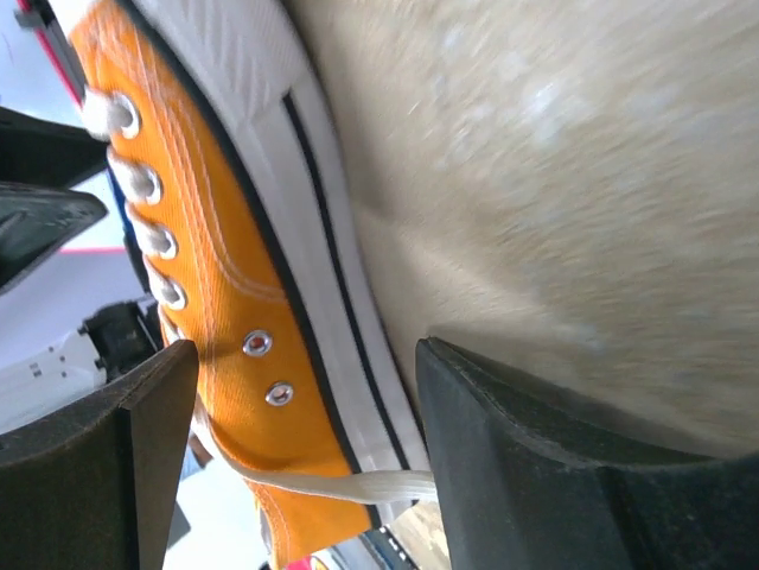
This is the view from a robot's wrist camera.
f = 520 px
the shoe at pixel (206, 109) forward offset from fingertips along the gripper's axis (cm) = 2.6
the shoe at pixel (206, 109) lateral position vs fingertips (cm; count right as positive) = -2.3
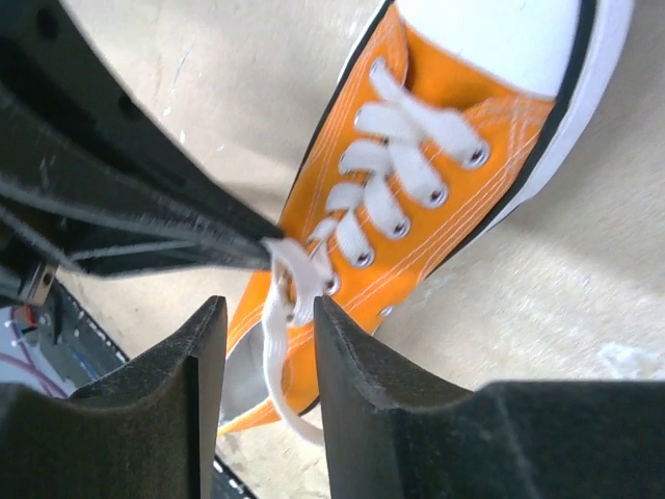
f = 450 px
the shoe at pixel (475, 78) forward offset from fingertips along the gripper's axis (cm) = 4.3
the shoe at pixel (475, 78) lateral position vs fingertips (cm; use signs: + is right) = 6.2
